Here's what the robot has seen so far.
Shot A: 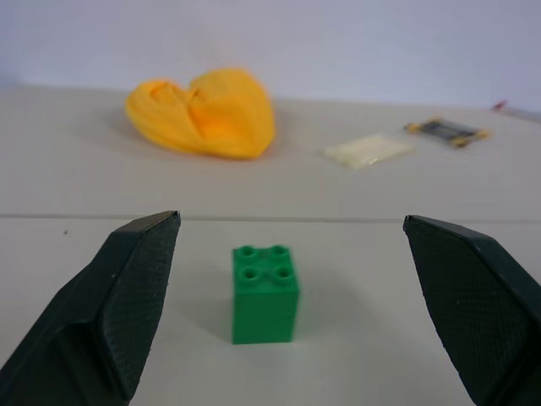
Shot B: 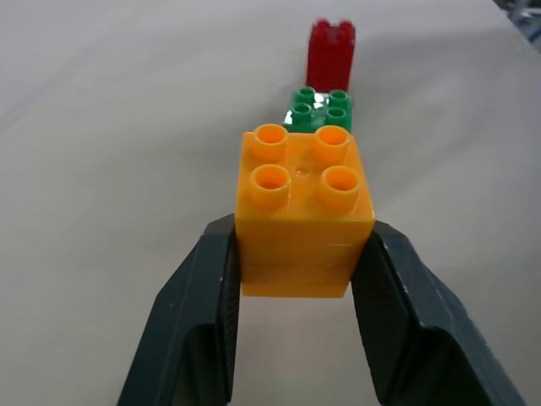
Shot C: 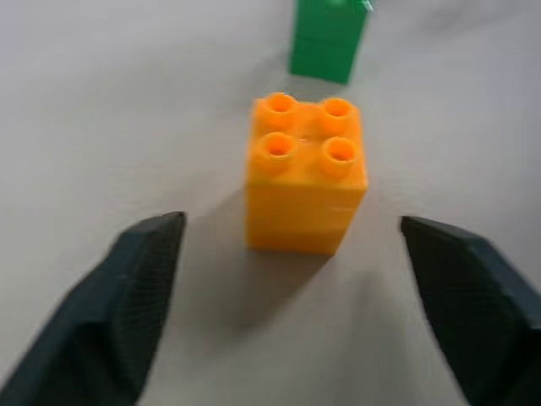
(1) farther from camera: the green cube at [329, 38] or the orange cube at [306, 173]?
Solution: the green cube
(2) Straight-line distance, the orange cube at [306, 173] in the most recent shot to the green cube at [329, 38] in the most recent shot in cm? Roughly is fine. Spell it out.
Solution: nine centimetres
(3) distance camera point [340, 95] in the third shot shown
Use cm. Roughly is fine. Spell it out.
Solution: sixteen centimetres
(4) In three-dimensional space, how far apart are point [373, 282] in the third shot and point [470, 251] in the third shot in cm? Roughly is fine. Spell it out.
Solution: four centimetres
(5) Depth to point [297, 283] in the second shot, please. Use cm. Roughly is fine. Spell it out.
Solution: nine centimetres
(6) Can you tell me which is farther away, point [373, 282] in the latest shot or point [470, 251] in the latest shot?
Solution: point [373, 282] in the latest shot
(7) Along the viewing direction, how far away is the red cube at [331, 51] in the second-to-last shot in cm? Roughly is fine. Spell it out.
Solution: twenty-three centimetres
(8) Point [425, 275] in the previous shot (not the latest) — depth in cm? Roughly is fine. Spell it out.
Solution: seven centimetres
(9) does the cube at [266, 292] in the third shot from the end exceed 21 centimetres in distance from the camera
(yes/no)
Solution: no
